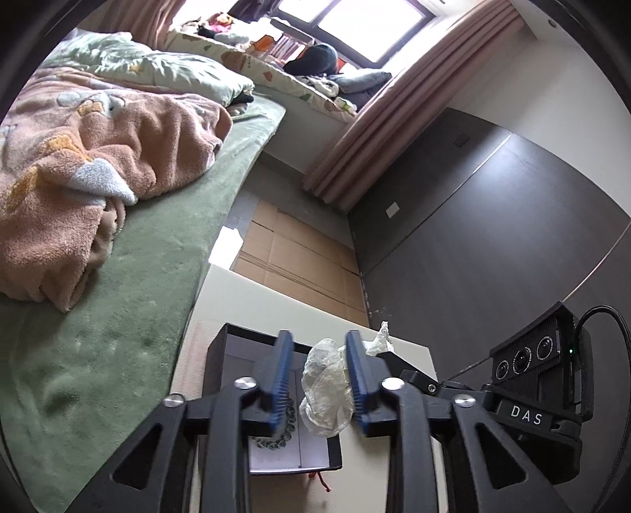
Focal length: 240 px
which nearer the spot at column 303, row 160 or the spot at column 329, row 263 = the spot at column 329, row 263
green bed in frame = Y
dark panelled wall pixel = column 493, row 236
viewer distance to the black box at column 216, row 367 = 0.160 meters
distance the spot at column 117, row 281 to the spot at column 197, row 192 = 0.205 meters
